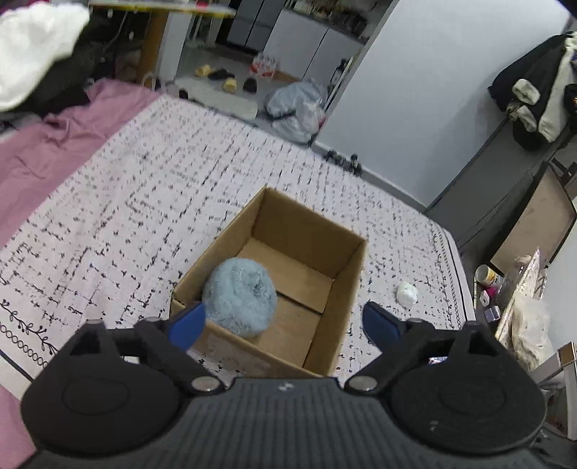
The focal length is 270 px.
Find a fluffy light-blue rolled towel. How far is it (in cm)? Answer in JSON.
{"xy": [239, 297], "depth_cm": 24.6}
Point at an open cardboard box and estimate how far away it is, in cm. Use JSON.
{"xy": [345, 259], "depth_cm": 36.4}
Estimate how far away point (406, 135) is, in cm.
138.5
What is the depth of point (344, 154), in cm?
158.8
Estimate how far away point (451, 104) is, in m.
1.160
